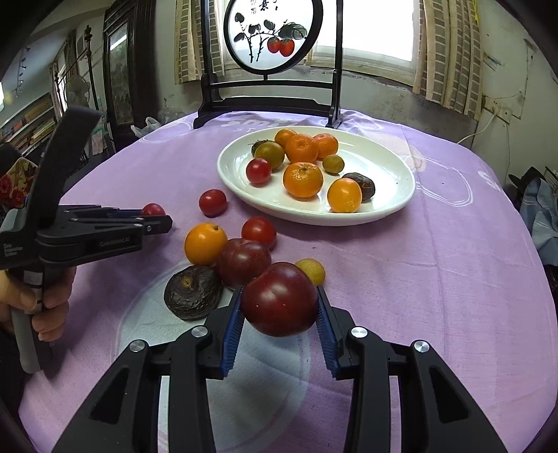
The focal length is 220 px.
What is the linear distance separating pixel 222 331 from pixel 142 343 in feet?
0.111

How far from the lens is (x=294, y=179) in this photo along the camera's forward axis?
0.218 m

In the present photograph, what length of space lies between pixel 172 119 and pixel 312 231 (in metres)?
1.562

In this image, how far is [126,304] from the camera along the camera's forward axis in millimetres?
150

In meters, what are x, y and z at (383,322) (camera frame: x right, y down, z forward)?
(0.079, 0.065, 0.141)

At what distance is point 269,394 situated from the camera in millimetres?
110

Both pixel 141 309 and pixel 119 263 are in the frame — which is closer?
pixel 141 309

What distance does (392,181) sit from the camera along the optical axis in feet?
0.846

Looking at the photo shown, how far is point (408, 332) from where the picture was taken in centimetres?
13.2

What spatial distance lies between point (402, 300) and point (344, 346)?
0.112m

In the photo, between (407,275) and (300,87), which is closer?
(407,275)

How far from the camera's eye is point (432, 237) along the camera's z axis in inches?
7.81

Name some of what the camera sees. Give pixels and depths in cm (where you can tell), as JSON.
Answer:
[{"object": "orange", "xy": [205, 244], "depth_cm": 15.9}, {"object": "small yellow fruit", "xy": [311, 271]}, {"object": "wrinkled dark fruit", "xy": [193, 295], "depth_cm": 13.9}, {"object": "dark plum", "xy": [279, 298], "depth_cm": 9.6}, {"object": "black screen", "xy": [270, 104], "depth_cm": 45.2}]

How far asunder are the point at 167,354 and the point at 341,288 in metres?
0.135

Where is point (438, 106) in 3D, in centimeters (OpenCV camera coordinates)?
(74.9, -61.8, 66.6)

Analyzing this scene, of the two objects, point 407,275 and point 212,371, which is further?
point 407,275

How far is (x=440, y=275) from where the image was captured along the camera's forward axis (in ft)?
0.538

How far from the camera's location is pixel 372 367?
57mm
